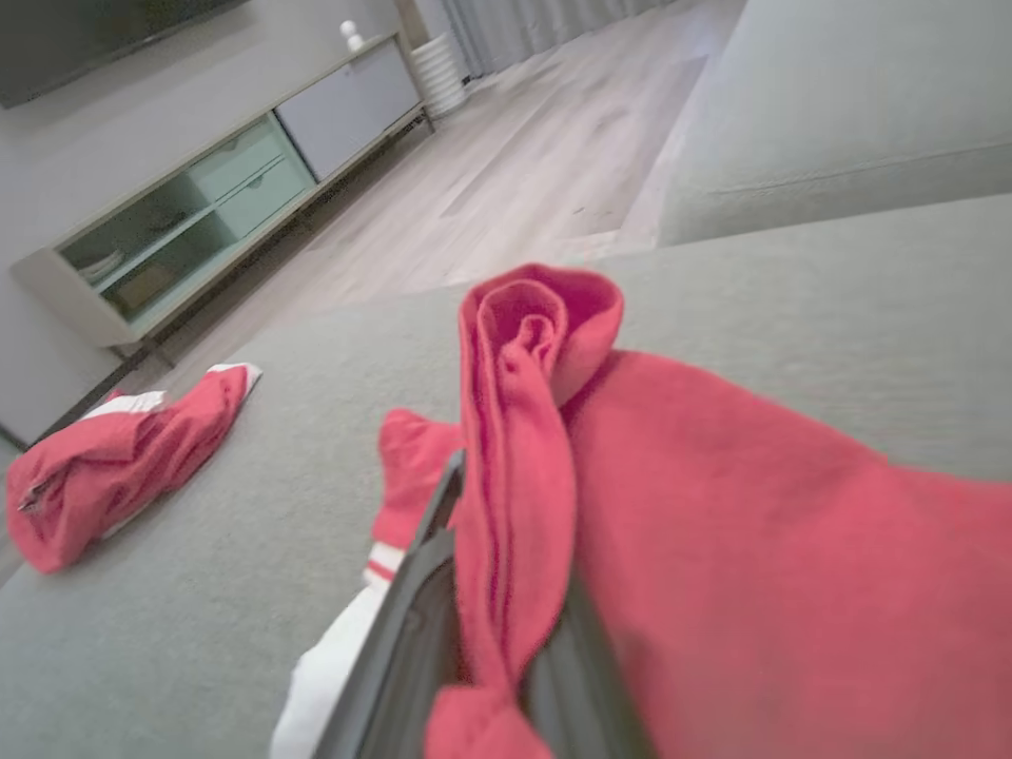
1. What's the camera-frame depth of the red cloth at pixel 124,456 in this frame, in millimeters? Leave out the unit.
316
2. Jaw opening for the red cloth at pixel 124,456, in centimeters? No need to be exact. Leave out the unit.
7
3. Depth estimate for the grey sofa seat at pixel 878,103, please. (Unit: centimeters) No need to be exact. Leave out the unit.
37
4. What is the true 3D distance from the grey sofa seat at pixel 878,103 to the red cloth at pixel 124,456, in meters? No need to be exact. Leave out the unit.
0.57
